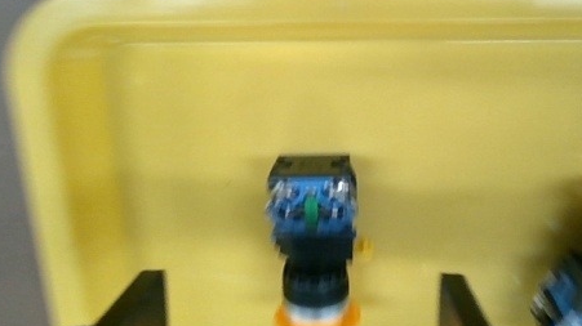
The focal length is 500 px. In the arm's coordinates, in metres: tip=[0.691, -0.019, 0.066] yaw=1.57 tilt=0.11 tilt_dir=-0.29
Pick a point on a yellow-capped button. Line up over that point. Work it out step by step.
Yellow-capped button: pixel (314, 246)
Going straight down, the gripper lands at: (315, 233)
Error right in the picture ≈ -0.001 m
Error up in the picture ≈ -0.006 m
Picture right, in the arm's axes = (cos(yaw), sin(yaw)) = (cos(1.57), sin(1.57)) = (0.001, 1.000)
Picture up, in the arm's axes = (-sin(yaw), cos(yaw)) = (-1.000, 0.001)
Move = error right × picture right + error up × picture up = -0.001 × (0.001, 1.000) + (-0.006) × (-1.000, 0.001) = (0.006, -0.001) m
Goal = tip + move = (0.691, -0.019) + (0.006, -0.001) = (0.697, -0.020) m
Distance to move = √(0.006² + (-0.001)²) = 0.006 m
Lined up before the move (within 0.02 m)? 0.006 < 0.02, so yes
